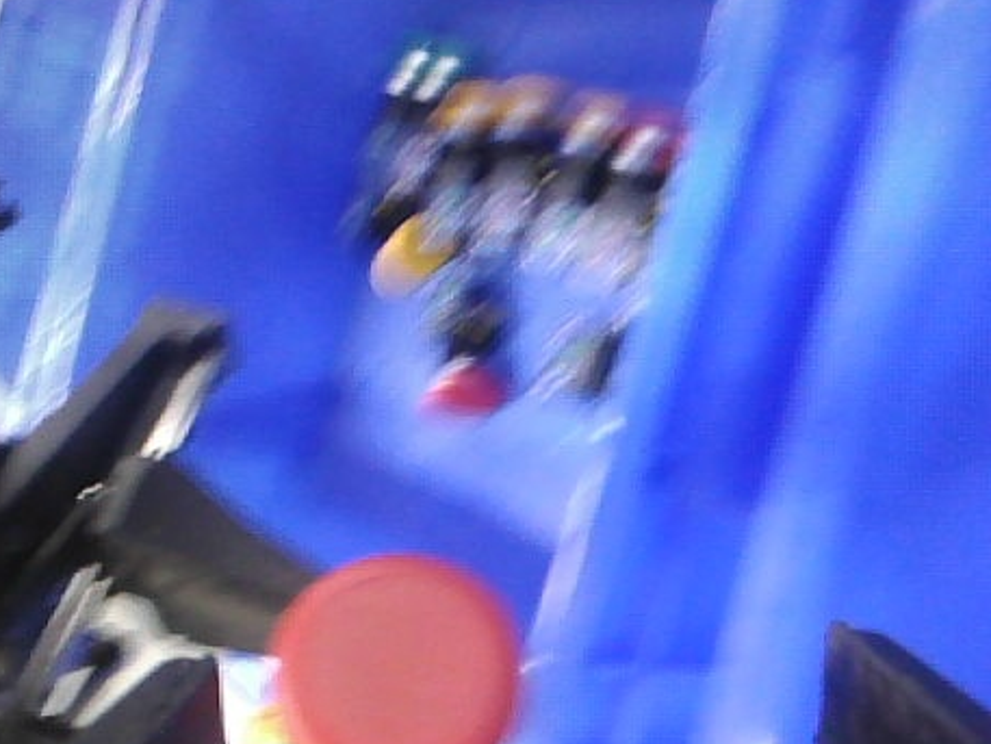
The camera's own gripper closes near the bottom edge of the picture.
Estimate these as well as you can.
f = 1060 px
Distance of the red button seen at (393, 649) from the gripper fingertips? About 3.4 cm.
